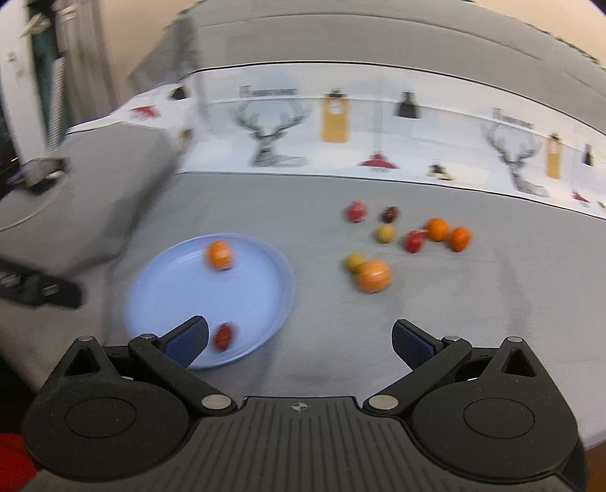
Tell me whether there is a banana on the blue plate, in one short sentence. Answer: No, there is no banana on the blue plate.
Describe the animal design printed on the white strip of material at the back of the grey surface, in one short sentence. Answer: It is printed with grey deer heads with antlers.
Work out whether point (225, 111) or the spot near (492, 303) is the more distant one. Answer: Point (225, 111)
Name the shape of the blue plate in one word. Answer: Round
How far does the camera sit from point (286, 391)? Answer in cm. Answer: 25.0 cm
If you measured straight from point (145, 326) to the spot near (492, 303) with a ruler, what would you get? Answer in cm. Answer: 43.9 cm
